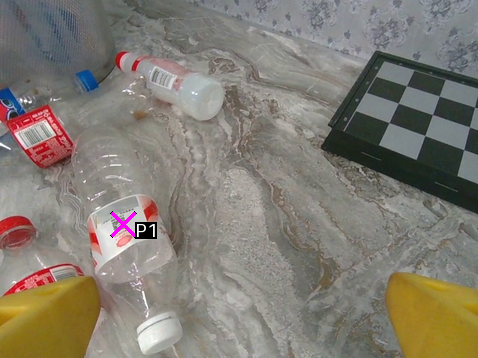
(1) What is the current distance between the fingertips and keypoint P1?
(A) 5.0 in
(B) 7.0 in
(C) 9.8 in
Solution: (B)
